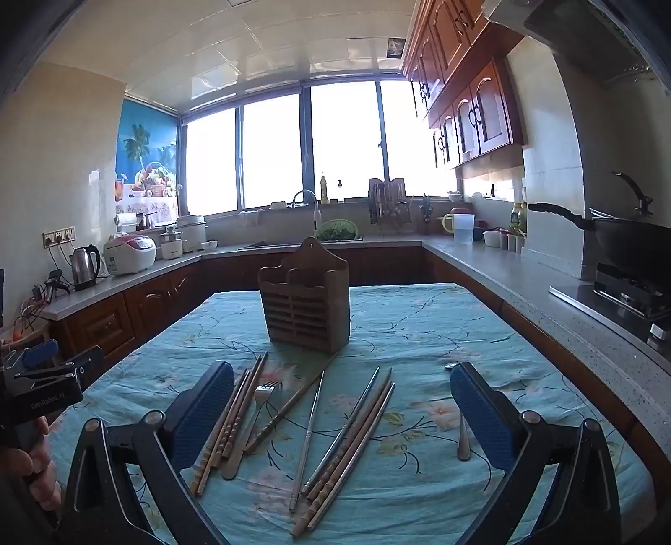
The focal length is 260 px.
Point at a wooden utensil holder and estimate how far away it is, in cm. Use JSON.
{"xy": [306, 292], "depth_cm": 40.4}
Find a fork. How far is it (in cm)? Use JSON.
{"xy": [262, 394], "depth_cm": 31.7}
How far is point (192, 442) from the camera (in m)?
0.062
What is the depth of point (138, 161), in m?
1.475
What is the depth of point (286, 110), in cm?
192.7
